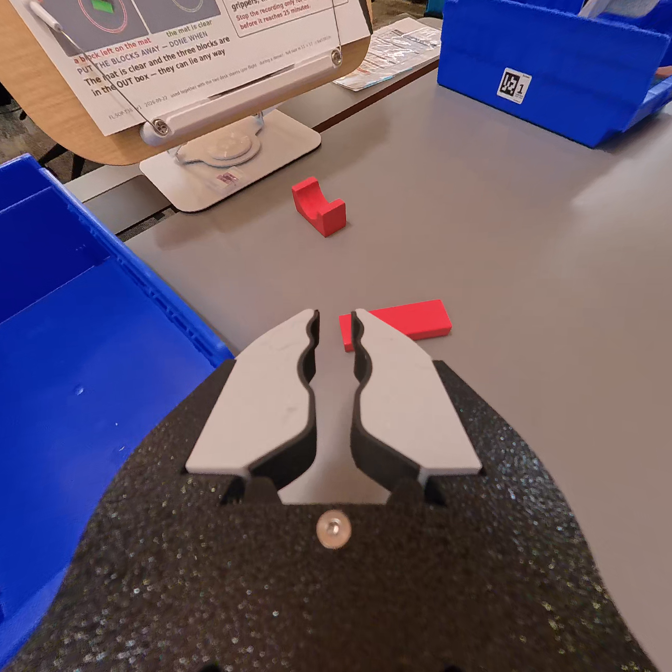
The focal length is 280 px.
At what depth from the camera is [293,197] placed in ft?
1.061

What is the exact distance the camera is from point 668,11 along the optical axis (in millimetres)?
364

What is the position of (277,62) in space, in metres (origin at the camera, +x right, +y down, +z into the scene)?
(-0.056, -0.261, 0.269)

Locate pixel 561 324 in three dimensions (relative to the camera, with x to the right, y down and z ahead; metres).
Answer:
(0.195, -0.009, 0.243)

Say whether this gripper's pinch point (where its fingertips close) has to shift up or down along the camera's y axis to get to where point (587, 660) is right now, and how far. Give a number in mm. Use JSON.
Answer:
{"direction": "down", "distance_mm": 53}

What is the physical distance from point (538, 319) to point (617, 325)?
0.062 m

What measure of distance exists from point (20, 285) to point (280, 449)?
36.7 centimetres

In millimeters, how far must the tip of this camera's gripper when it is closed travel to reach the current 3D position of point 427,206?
252

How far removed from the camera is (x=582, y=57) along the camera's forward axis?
0.310 meters

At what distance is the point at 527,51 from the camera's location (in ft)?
1.133

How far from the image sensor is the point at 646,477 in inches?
7.31

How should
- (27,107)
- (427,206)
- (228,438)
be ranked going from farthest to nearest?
(427,206) → (27,107) → (228,438)

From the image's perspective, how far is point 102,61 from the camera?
21.6 cm

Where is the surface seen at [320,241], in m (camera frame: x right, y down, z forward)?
(-0.017, -0.104, 0.310)

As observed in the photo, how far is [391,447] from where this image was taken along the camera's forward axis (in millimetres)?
67

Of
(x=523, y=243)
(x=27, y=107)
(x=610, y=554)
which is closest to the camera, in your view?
(x=610, y=554)

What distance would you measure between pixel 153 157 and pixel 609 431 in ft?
1.951

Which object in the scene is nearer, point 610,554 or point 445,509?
point 445,509

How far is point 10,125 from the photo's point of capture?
82.14 inches

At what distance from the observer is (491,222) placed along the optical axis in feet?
1.006

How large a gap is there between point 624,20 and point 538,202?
34.6 cm

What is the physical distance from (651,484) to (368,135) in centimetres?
47.2

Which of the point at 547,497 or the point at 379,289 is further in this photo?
the point at 379,289

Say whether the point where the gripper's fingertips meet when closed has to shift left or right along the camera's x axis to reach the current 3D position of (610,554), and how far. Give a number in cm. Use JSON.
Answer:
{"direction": "right", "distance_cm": 16.4}

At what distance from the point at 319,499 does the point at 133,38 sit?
0.376m

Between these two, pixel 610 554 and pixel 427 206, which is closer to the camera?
pixel 610 554

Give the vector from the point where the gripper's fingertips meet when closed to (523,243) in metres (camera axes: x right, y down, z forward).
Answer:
(0.193, -0.084, 0.146)
